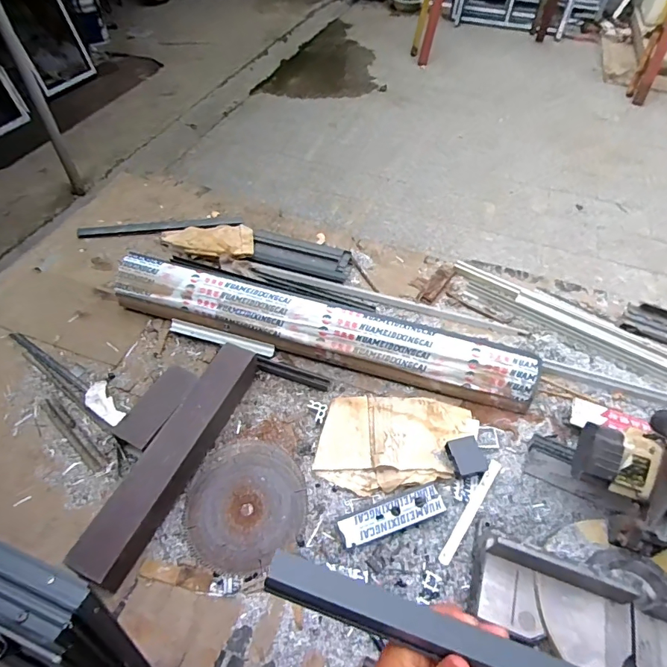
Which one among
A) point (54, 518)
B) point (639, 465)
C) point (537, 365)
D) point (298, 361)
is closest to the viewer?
point (639, 465)

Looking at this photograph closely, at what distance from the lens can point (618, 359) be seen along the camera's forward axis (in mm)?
1110

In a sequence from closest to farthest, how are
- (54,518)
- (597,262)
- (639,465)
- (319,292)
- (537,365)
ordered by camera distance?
1. (639,465)
2. (54,518)
3. (537,365)
4. (319,292)
5. (597,262)

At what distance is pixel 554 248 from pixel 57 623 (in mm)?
2696

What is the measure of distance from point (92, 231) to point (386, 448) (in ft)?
3.530

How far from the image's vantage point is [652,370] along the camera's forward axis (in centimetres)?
108.7

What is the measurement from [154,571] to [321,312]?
2.037 ft

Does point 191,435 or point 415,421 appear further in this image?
point 415,421

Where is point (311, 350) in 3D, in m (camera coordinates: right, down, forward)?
(-0.054, 0.041, 1.091)

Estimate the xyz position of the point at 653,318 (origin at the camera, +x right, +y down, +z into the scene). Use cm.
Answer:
(82.5, -3.9, 115.5)

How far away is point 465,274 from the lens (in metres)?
1.279

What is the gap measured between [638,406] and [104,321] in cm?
130.5

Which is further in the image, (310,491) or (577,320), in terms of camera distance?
(577,320)

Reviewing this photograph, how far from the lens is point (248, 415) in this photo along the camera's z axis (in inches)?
40.89

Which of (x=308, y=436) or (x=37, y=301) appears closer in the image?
(x=308, y=436)

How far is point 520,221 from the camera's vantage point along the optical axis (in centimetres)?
256.1

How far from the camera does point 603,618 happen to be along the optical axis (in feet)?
2.383

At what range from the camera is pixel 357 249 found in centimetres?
135.5

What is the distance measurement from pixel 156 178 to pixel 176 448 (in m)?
1.084

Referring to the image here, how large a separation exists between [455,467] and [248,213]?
1.005 meters

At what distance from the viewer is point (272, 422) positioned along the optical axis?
3.382 feet

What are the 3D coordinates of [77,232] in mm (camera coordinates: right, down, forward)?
(-768, -304, 1345)

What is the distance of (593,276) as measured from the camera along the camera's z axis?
7.775 feet
